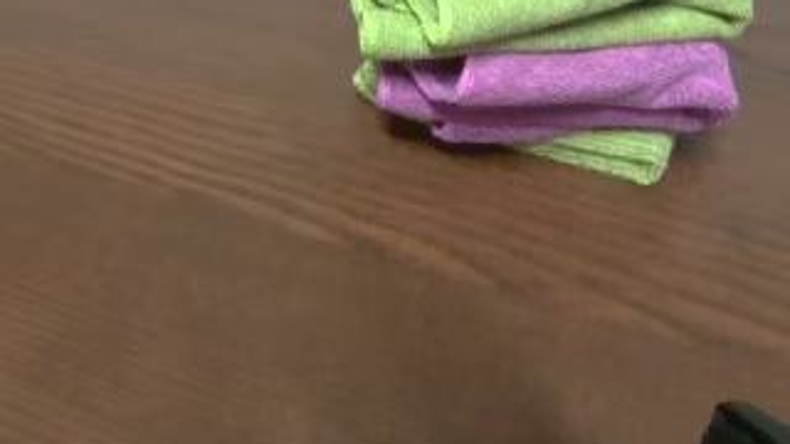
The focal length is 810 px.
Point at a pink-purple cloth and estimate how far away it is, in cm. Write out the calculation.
Pixel: (494, 97)
Endpoints: (378, 104), (731, 85)
Apparent size = sqrt((731 - 378)^2 + (104 - 85)^2) = 354 px
Real size: about 14.7 cm
Distance = focal length * real size / apparent size = 810 * 14.7 / 354 = 33.6 cm
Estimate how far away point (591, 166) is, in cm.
37.3
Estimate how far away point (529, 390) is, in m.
0.281
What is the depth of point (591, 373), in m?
0.288
